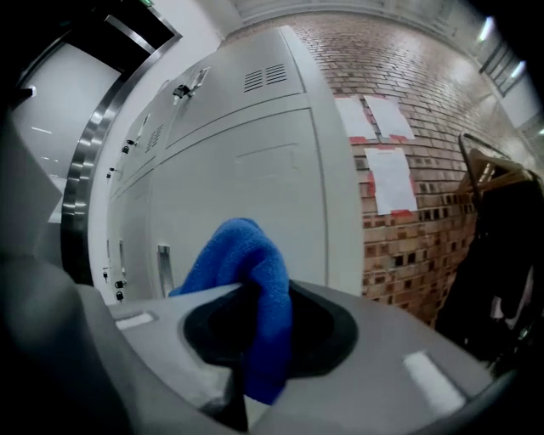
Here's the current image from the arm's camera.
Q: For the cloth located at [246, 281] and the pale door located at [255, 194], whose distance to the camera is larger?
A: The pale door
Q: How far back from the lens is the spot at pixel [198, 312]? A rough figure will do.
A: Approximately 5 cm
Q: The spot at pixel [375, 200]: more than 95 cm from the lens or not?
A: No
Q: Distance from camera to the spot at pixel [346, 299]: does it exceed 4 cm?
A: Yes
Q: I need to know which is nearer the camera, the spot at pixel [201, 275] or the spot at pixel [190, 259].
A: The spot at pixel [201, 275]
